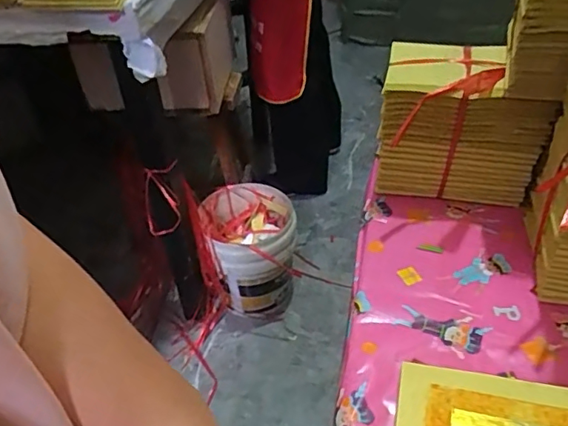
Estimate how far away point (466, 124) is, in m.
0.52
